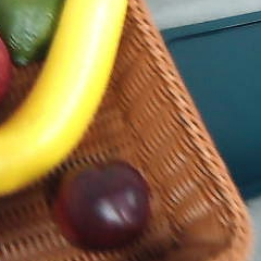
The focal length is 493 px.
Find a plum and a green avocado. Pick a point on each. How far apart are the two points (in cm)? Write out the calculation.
Plum: pixel (103, 204), depth ≈ 28.7 cm
Green avocado: pixel (25, 2), depth ≈ 33.2 cm
Difference across the image ≈ 14.8 cm
Depth difference = 33.2 - 28.7 = 4.5 cm
Straight-line distance = sqrt(difference across the image^2 + depth difference^2) = sqrt(14.8^2 + 4.5^2) = 15.5 cm
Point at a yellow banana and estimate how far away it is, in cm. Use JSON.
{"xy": [43, 113], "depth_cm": 31.8}
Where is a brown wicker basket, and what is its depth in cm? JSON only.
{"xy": [173, 134], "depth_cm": 34.7}
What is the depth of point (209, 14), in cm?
45.1
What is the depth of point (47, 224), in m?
0.34
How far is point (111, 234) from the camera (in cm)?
29.2
